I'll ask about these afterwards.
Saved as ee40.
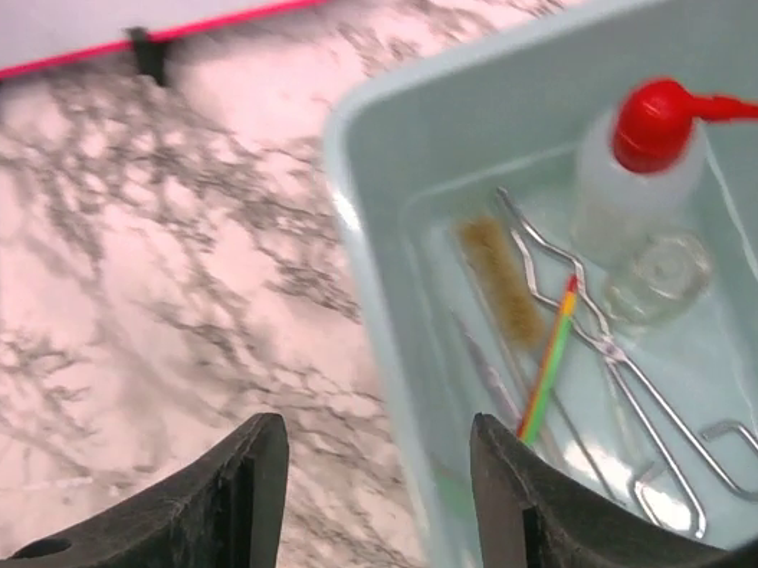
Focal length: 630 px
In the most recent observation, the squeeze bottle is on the right.
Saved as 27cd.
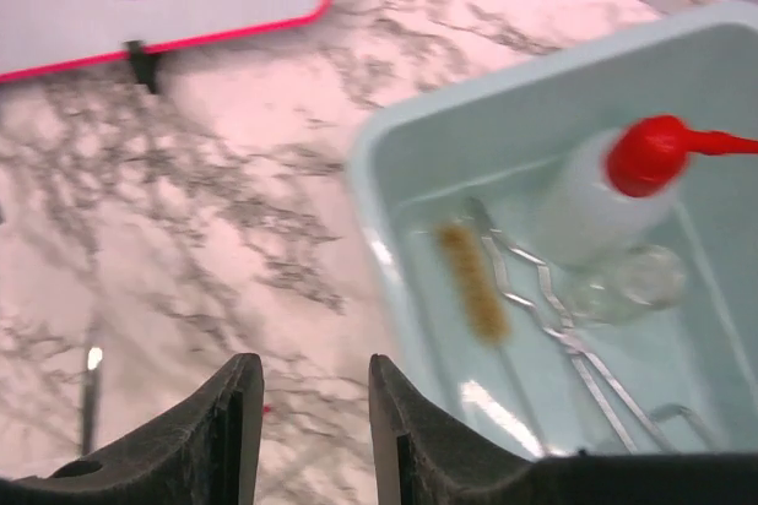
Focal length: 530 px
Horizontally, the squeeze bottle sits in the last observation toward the right.
